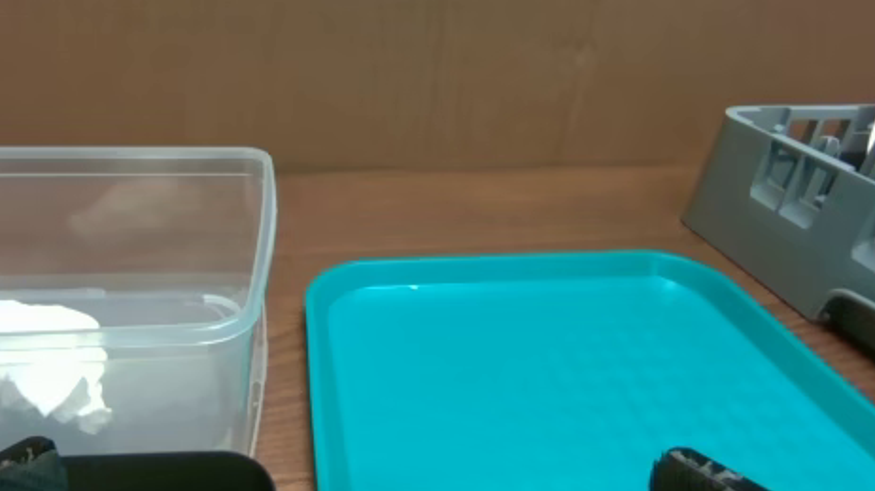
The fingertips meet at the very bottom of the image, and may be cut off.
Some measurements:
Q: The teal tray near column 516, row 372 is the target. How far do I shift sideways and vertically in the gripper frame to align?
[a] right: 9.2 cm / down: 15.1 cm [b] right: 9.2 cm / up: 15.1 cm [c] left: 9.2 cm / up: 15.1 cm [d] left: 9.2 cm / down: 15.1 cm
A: [a] right: 9.2 cm / down: 15.1 cm
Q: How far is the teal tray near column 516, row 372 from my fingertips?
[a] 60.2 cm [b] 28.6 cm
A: [b] 28.6 cm
